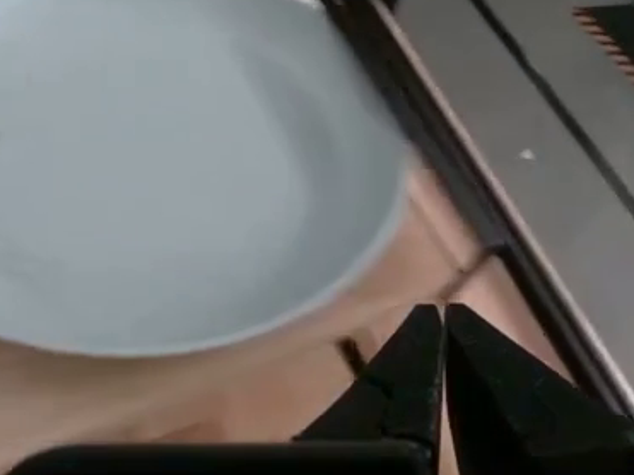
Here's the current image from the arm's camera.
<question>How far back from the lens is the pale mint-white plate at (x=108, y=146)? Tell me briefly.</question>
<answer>The pale mint-white plate at (x=108, y=146) lies at roughly 22.8cm from the camera.</answer>
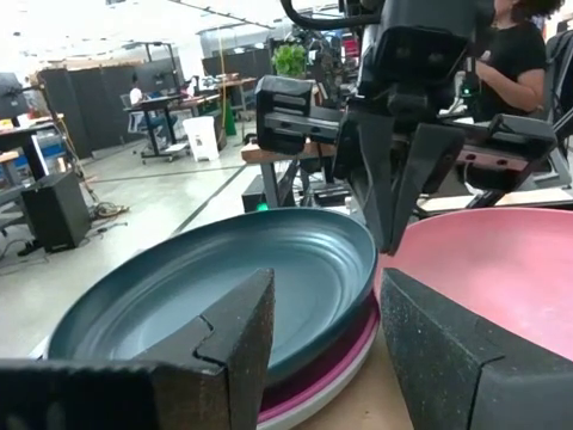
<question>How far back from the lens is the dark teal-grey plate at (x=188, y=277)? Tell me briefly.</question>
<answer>The dark teal-grey plate at (x=188, y=277) lies at roughly 30.6cm from the camera.</answer>
